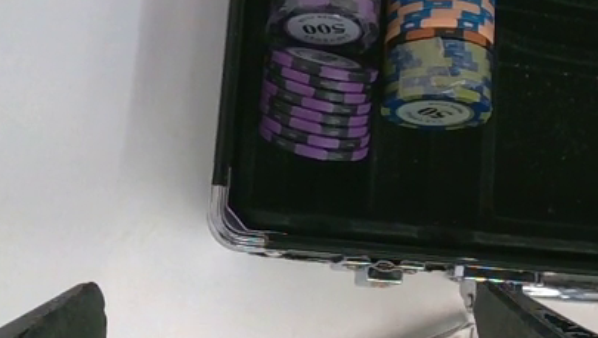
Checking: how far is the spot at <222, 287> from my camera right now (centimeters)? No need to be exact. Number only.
24

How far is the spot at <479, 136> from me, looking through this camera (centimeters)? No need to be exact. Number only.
24

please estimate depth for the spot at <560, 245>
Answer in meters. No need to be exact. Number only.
0.23

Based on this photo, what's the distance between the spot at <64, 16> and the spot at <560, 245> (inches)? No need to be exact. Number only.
8

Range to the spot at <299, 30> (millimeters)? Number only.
218

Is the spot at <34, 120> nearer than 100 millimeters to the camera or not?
No.

